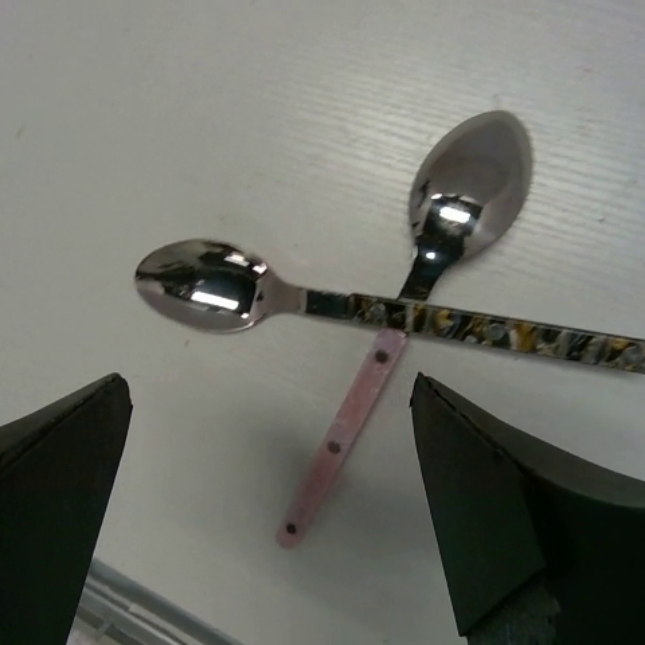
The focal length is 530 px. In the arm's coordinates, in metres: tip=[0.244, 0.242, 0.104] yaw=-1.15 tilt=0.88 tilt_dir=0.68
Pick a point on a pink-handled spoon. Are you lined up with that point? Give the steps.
Pink-handled spoon: at (472, 182)
Where the gripper would land, going straight down: (339, 358)
Error right in the image ≈ 0.055 m
Error up in the image ≈ 0.072 m
Image right, in the arm's axes = (cos(yaw), sin(yaw)) = (cos(-1.15), sin(-1.15)) = (0.408, -0.913)
Image up, in the arm's axes = (-sin(yaw), cos(yaw)) = (0.913, 0.408)
Move = error right · image right + error up · image up = 0.055 · (0.408, -0.913) + 0.072 · (0.913, 0.408) = (0.088, -0.021) m
New position = tip + move = (0.244, 0.242) + (0.088, -0.021) = (0.332, 0.221) m
Length of the move = √(0.088² + (-0.021)²) = 0.090 m
Lined up (within 0.02 m)? 0.090 ≥ 0.02, so no
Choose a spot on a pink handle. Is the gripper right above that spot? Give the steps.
Pink handle: at (389, 346)
Where the gripper would land, going straight down: (339, 358)
Error right in the image ≈ 0.023 m
Error up in the image ≈ 0.007 m
Image right, in the arm's axes = (cos(yaw), sin(yaw)) = (cos(-1.15), sin(-1.15)) = (0.408, -0.913)
Image up, in the arm's axes = (-sin(yaw), cos(yaw)) = (0.913, 0.408)
Move = error right · image right + error up · image up = 0.023 · (0.408, -0.913) + 0.007 · (0.913, 0.408) = (0.016, -0.018) m
New position = tip + move = (0.244, 0.242) + (0.016, -0.018) = (0.260, 0.224) m
Length of the move = √(0.016² + (-0.018)²) = 0.024 m
Lined up (within 0.02 m)? 0.024 ≥ 0.02, so no
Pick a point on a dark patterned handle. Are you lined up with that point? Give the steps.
Dark patterned handle: at (579, 346)
Where the gripper would land, going straight down: (339, 358)
Error right in the image ≈ 0.093 m
Error up in the image ≈ 0.010 m
Image right, in the arm's axes = (cos(yaw), sin(yaw)) = (cos(-1.15), sin(-1.15)) = (0.408, -0.913)
Image up, in the arm's axes = (-sin(yaw), cos(yaw)) = (0.913, 0.408)
Move = error right · image right + error up · image up = 0.093 · (0.408, -0.913) + 0.010 · (0.913, 0.408) = (0.047, -0.081) m
New position = tip + move = (0.244, 0.242) + (0.047, -0.081) = (0.291, 0.161) m
Length of the move = √(0.047² + (-0.081)²) = 0.094 m
Lined up (within 0.02 m)? 0.094 ≥ 0.02, so no
